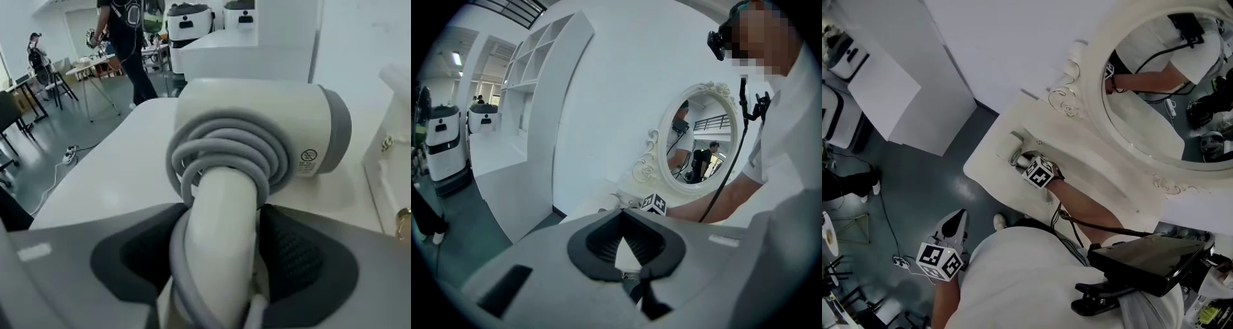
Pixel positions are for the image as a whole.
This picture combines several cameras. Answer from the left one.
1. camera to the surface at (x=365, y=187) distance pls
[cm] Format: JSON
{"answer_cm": 11.5}
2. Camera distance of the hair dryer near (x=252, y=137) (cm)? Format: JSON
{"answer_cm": 8.7}
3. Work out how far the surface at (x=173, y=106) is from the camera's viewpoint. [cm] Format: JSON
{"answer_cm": 25.5}
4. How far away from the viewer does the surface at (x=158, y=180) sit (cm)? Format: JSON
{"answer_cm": 15.8}
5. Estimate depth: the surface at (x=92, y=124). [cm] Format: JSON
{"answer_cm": 184.5}
